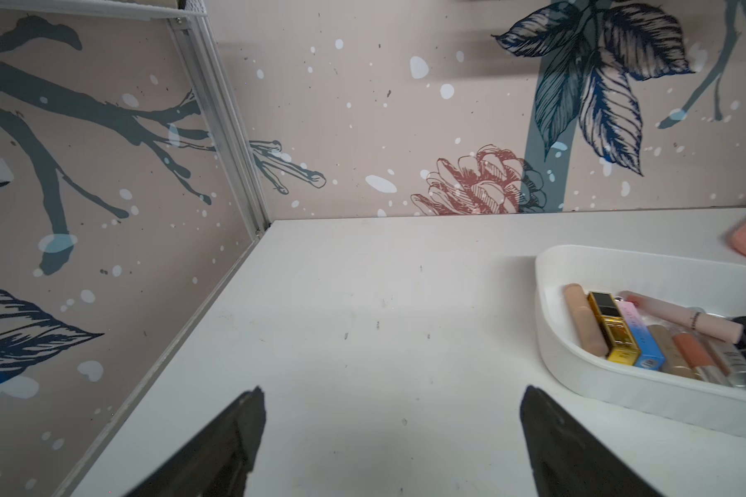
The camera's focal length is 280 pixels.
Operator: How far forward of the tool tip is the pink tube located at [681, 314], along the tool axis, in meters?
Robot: Estimated 0.166 m.
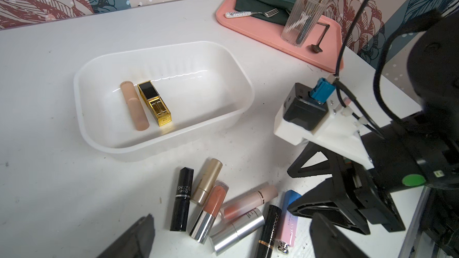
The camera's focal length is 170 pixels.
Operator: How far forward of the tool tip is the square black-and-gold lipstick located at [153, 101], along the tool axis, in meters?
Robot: Estimated 0.211 m.
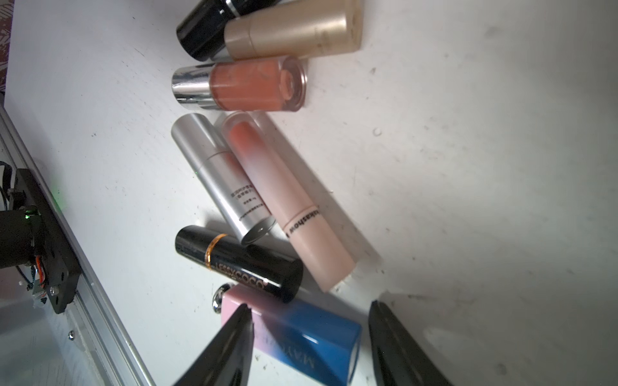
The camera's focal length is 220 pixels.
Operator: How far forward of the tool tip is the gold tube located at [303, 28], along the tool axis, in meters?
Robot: Estimated 0.045 m.
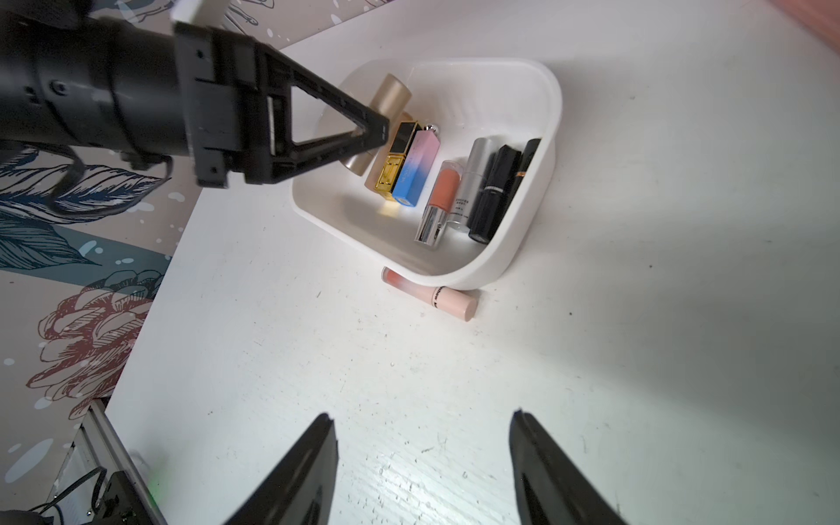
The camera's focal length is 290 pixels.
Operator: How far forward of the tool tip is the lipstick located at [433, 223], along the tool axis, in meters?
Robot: Estimated 0.187 m.
